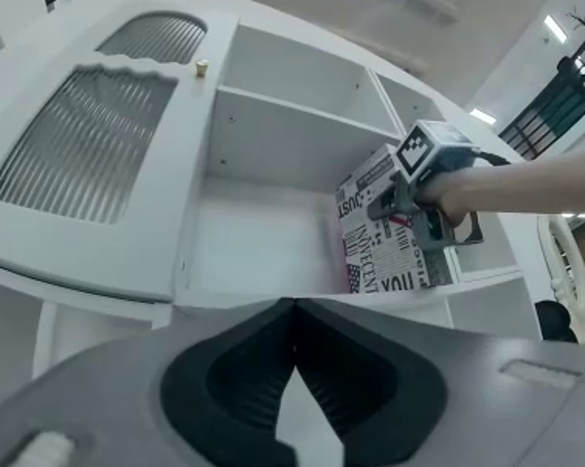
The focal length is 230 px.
### Compute the depth of pixel (79, 214) in camera coordinates.
18.5 centimeters

### Is distance camera to pixel (357, 188) smaller than 20 centimeters? Yes or no?
No

### Checking: how far is pixel (411, 41) from my camera right now?
308.0 centimeters

